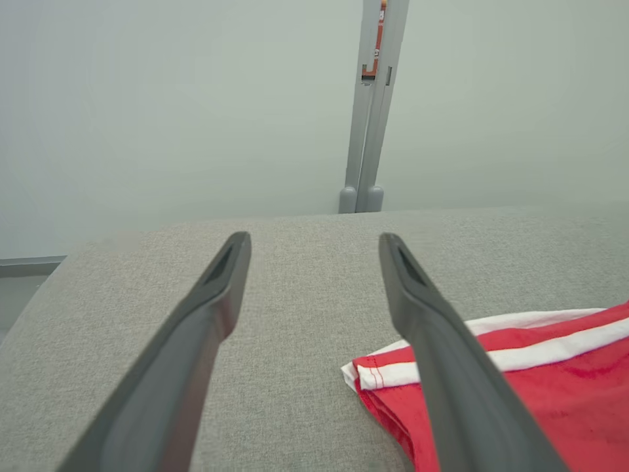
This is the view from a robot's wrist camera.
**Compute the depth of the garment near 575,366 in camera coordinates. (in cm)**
24.5 centimetres.

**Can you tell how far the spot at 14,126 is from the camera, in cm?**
55.5 centimetres.

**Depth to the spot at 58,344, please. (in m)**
0.278 metres.

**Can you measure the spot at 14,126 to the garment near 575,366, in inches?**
34.5 inches.

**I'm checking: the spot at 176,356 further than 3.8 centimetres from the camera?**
Yes.

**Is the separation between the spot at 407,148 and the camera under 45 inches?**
Yes.

